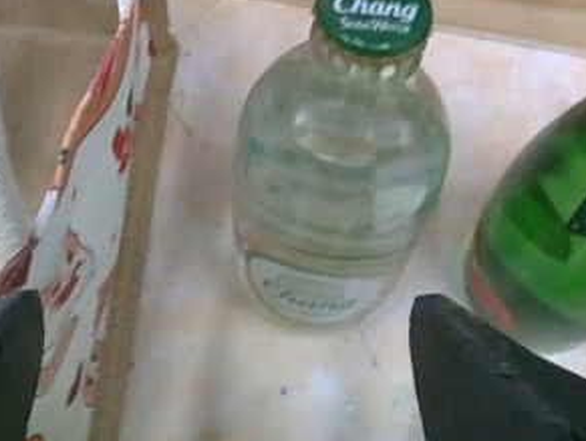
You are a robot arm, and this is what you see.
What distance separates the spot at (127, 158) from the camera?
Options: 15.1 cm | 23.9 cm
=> 23.9 cm
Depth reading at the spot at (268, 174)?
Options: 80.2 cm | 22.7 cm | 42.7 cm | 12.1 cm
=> 22.7 cm
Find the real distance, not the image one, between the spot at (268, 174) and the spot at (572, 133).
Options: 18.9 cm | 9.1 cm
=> 9.1 cm
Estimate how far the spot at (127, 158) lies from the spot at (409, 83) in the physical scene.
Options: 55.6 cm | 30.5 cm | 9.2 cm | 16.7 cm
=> 9.2 cm
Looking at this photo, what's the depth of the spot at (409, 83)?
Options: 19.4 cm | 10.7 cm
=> 19.4 cm
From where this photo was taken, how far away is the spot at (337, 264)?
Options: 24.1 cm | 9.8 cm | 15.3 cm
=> 24.1 cm
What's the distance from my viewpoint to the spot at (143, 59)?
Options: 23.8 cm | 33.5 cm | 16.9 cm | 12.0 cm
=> 23.8 cm
